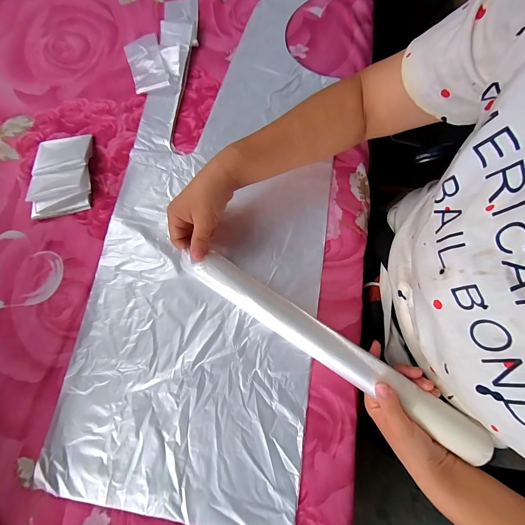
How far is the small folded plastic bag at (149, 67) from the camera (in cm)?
43.0
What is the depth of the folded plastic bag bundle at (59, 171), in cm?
38.5
